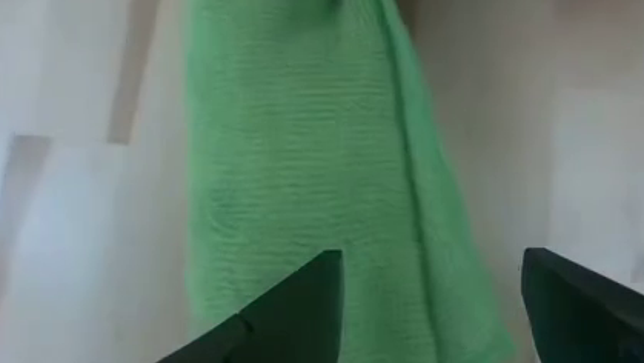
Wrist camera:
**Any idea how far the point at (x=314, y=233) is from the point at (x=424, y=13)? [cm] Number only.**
7.9

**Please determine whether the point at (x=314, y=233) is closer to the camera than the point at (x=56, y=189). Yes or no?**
Yes.

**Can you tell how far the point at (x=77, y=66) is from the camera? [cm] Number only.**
18.5

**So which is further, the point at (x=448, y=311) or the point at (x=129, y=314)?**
point at (x=129, y=314)

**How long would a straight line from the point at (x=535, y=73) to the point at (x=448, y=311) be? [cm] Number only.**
7.6

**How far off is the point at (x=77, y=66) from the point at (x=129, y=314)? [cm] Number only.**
8.8

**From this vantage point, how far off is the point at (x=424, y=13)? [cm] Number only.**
15.8

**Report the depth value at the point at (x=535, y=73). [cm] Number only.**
14.5

